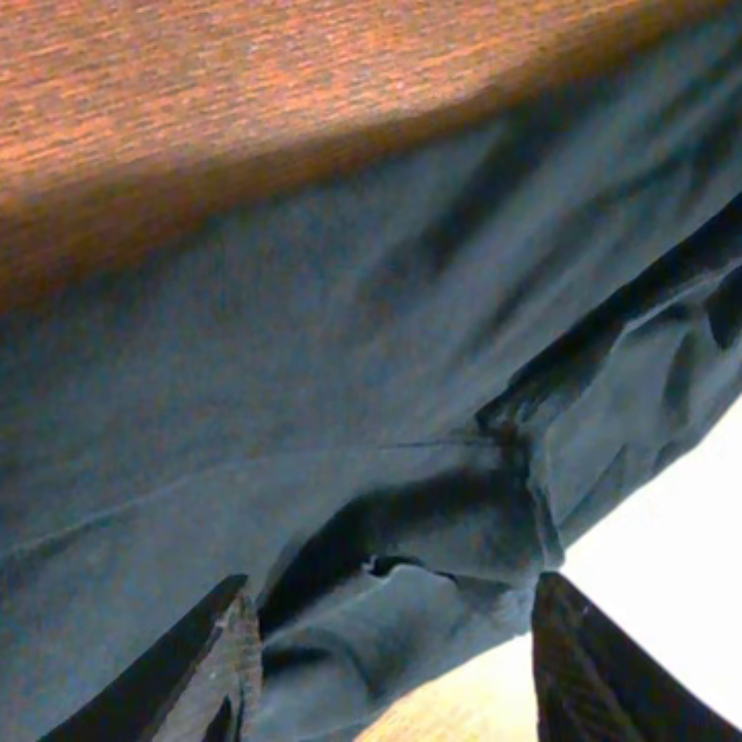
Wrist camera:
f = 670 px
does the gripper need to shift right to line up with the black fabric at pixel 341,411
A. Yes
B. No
B. No
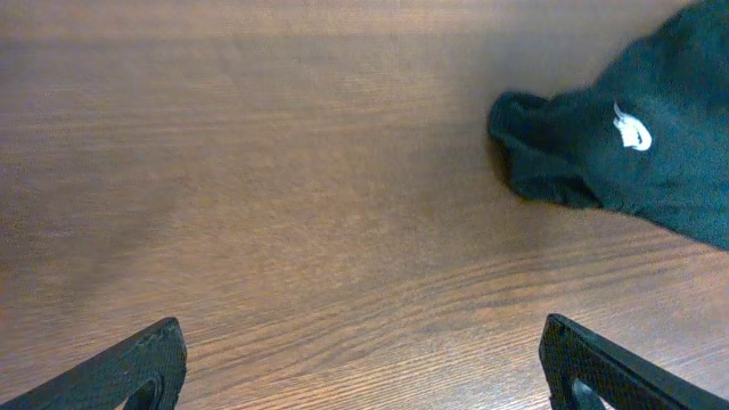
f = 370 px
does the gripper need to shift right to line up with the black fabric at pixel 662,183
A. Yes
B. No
A. Yes
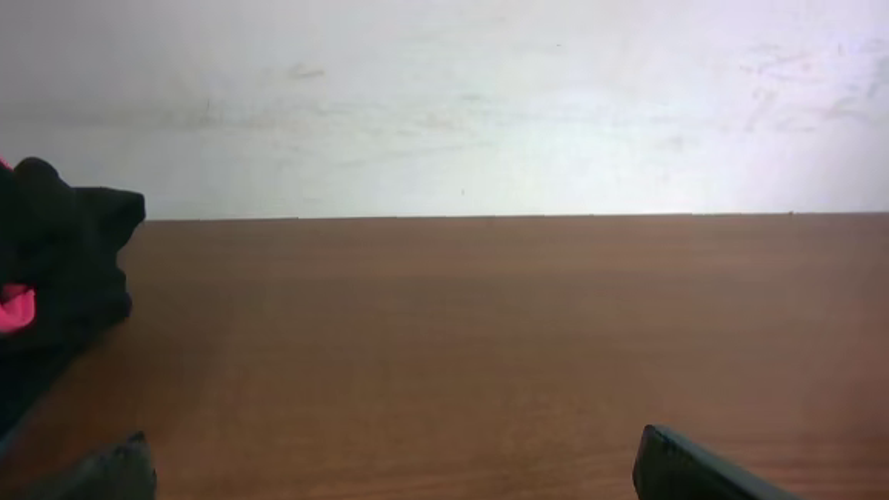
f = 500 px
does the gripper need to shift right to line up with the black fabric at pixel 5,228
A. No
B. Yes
A. No
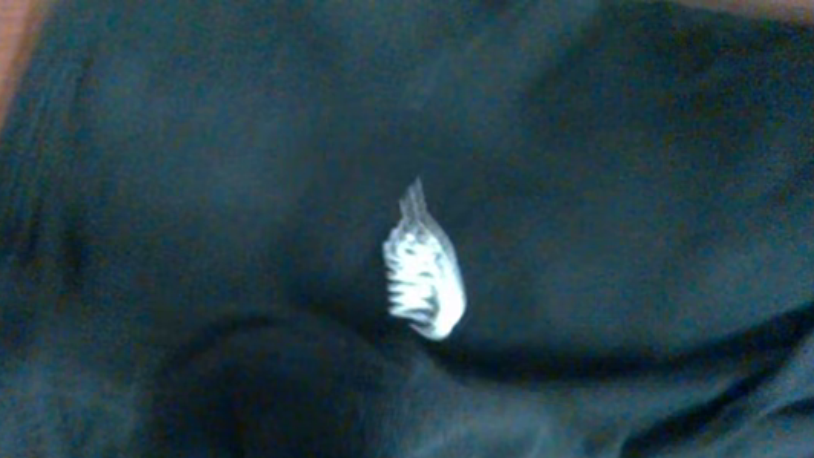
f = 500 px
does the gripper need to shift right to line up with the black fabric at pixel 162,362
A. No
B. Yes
A. No
